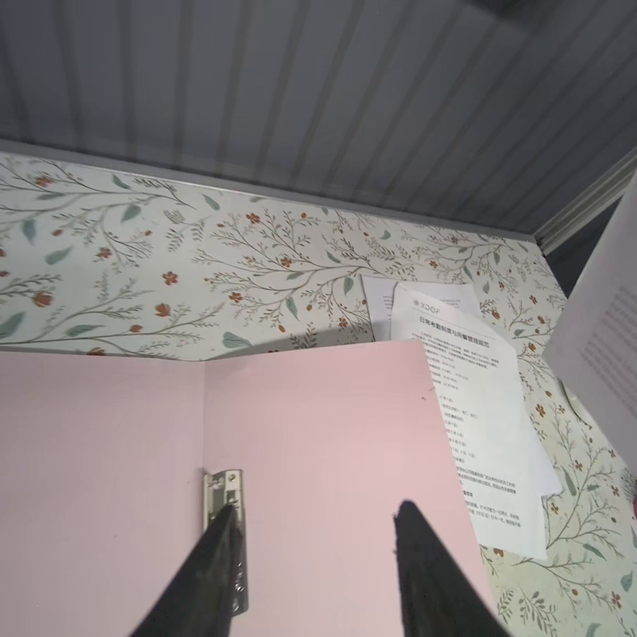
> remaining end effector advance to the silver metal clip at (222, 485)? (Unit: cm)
Roughly 15.4 cm ahead of the tips.
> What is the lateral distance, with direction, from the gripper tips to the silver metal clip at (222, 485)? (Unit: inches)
3.1 in to the left to line up with the silver metal clip at (222, 485).
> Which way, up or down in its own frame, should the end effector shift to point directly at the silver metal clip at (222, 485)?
For pointing at the silver metal clip at (222, 485), the required vertical shift in the end effector's frame is down.
